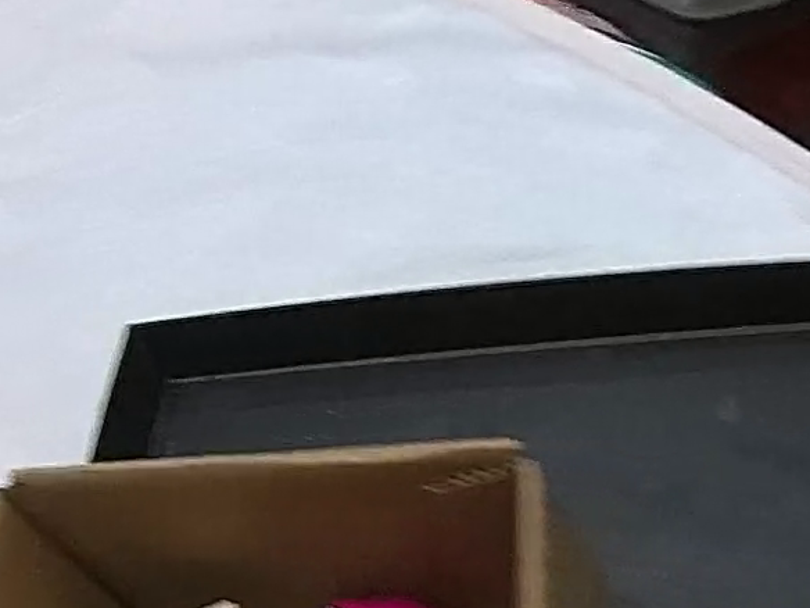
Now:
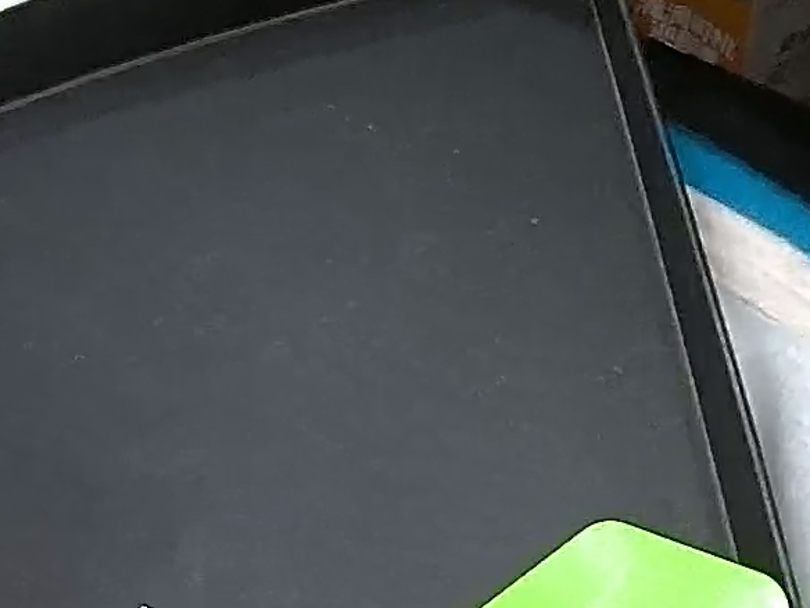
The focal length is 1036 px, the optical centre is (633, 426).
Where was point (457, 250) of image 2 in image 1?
out of view
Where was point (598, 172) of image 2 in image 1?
out of view
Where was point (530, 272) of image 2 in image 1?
out of view
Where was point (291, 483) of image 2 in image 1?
out of view
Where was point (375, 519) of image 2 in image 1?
out of view
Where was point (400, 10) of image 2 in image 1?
out of view
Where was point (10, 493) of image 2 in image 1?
out of view
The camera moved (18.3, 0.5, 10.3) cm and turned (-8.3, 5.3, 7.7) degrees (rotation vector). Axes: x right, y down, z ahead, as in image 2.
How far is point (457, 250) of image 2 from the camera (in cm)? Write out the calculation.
Match in image 1: out of view, so can't triangulate
Estimated depth ≈ 23.0 cm
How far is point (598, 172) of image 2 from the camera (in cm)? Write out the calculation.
Match in image 1: out of view, so can't triangulate
Estimated depth ≈ 23.7 cm
